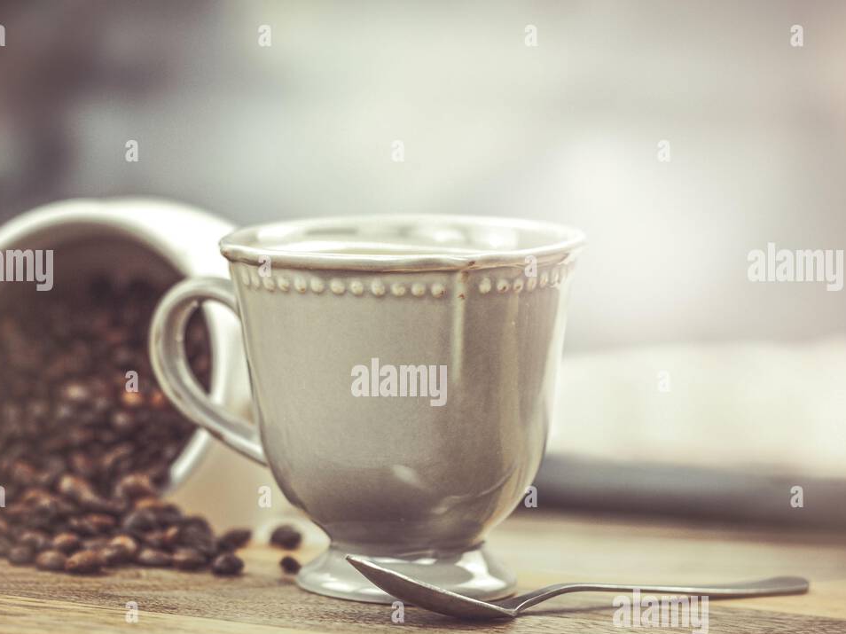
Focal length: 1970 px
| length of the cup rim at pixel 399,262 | 9 cm. |
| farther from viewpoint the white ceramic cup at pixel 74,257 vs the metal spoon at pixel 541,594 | The white ceramic cup. |
